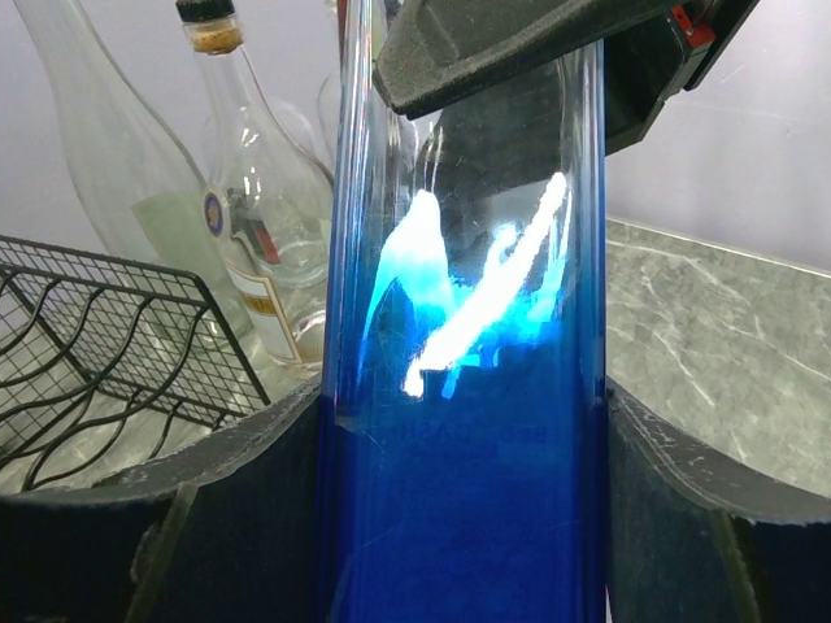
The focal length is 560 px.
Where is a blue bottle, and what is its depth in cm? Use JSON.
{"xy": [462, 492], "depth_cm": 11.2}
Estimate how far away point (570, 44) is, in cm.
11.8
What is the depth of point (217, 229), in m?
0.354
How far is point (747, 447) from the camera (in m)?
0.349
